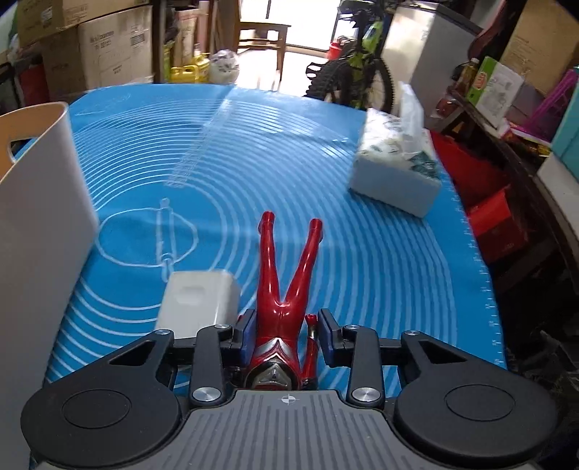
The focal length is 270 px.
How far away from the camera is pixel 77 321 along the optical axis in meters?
0.15

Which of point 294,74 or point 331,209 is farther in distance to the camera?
point 294,74

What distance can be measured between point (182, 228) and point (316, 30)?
3142mm

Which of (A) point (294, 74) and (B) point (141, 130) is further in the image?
(A) point (294, 74)

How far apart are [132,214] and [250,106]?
259mm

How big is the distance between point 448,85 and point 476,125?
0.988ft

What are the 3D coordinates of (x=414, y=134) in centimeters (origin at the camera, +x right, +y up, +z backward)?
(11.3, 10.8, -20.7)

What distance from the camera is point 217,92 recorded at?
1.286 feet

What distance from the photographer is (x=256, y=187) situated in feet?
0.86

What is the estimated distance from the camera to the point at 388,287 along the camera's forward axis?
0.705 feet

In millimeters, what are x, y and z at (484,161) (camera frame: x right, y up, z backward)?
(702, 334, -742)

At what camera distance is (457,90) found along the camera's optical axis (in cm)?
81.1

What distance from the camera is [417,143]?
0.21 m

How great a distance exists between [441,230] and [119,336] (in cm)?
32.3

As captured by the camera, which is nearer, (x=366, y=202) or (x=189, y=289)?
(x=189, y=289)

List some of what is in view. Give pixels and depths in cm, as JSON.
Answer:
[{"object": "white block", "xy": [199, 303], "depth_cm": 14.3}, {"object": "tissue box", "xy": [394, 180], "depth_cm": 24.8}, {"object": "blue mat", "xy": [362, 274], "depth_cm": 21.8}]

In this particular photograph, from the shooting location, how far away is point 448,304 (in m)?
0.21

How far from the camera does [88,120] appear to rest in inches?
12.36
